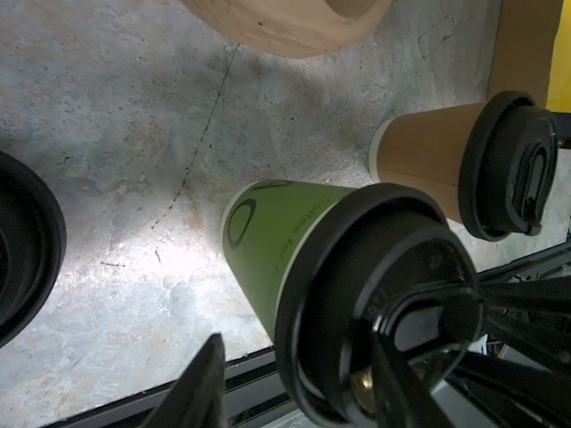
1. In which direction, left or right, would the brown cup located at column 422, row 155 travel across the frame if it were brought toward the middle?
left
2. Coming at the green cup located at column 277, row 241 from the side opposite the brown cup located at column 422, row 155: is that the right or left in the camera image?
left
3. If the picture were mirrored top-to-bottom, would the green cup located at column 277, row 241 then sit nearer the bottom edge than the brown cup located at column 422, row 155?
no
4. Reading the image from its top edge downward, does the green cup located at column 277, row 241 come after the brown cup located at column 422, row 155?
yes
